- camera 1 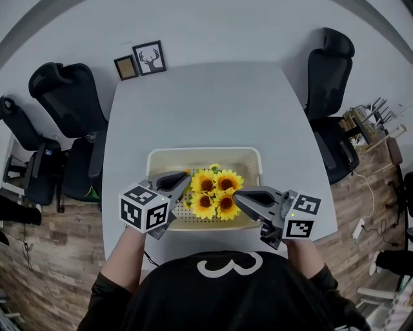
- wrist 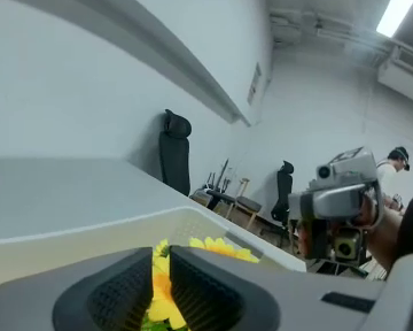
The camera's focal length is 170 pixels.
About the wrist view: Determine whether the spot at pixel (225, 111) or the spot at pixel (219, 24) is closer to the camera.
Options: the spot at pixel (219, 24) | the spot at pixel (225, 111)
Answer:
the spot at pixel (219, 24)
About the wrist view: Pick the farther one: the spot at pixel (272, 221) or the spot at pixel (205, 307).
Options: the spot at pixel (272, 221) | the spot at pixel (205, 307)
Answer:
the spot at pixel (272, 221)
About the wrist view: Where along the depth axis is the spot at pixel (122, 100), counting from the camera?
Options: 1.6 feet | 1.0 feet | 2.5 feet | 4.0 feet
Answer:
2.5 feet
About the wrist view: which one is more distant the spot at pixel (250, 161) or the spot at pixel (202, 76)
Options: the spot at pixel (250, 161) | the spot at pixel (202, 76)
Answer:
the spot at pixel (250, 161)
